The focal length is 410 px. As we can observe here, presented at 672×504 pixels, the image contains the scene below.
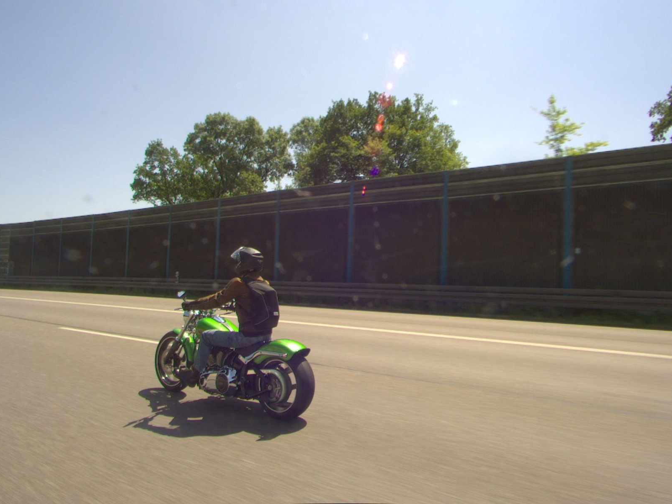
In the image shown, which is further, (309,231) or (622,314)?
(309,231)

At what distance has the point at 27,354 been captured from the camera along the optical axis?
698 cm

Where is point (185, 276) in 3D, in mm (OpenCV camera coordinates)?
(-8295, 1314, 22793)

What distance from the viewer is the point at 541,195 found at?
13479 millimetres

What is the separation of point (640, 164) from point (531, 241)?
364 cm

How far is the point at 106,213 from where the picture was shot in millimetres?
27451

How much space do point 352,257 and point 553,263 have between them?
7527mm

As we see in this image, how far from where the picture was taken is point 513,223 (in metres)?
13.9

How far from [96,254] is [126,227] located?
359 cm

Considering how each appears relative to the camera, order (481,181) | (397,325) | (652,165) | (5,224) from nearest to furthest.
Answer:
(397,325)
(652,165)
(481,181)
(5,224)

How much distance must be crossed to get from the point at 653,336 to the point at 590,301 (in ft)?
7.64

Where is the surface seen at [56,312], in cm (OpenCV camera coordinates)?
(-902, 188, 1342)

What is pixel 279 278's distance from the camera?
162 inches

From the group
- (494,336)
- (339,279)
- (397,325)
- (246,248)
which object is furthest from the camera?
(246,248)

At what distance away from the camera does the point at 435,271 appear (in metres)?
15.3

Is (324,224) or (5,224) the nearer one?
(324,224)

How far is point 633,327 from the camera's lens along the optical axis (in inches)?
408

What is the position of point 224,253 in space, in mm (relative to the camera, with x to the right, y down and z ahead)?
(-5700, 81, 21265)

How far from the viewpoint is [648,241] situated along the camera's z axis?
38.9 ft

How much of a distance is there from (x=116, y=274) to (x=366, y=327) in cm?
2165

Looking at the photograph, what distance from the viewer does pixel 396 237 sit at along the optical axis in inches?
637

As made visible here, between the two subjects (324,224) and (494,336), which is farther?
(324,224)

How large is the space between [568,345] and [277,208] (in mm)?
14236
